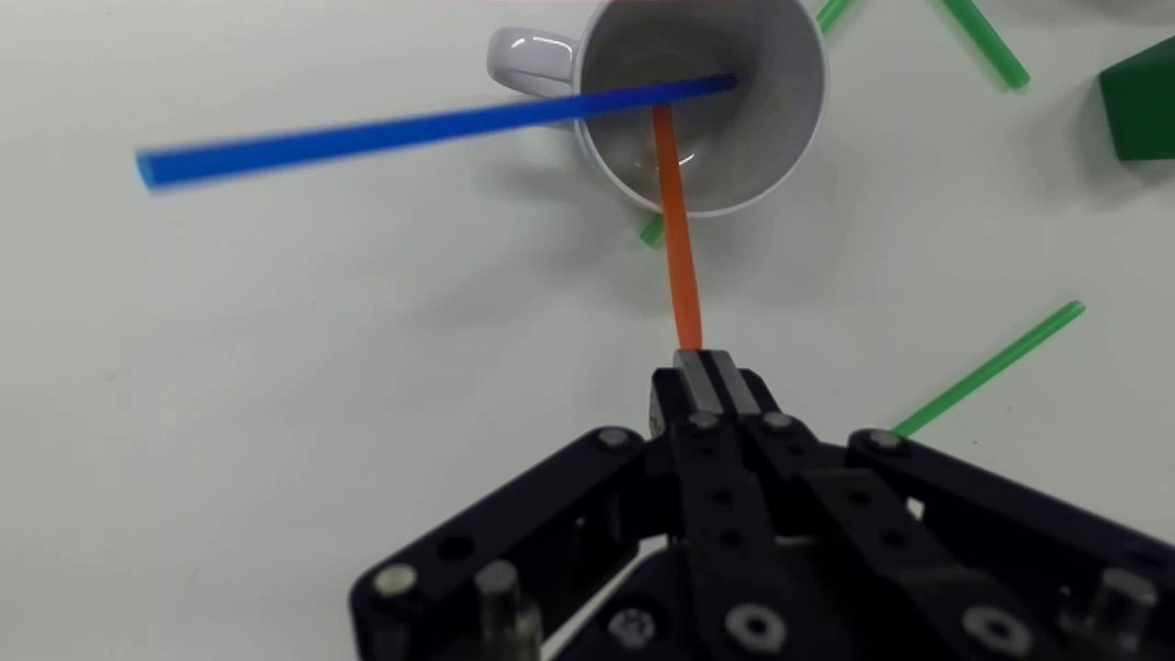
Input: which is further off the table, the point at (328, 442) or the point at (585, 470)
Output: The point at (585, 470)
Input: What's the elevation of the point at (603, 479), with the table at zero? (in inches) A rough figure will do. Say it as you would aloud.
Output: Nine inches
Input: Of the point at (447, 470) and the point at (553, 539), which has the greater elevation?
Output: The point at (553, 539)
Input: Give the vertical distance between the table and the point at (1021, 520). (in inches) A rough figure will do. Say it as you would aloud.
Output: Ten inches
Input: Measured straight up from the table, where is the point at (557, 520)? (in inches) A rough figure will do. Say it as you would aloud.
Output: Ten inches
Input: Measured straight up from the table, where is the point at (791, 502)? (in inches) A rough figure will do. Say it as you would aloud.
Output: Nine inches
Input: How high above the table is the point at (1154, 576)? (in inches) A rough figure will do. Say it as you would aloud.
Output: Ten inches
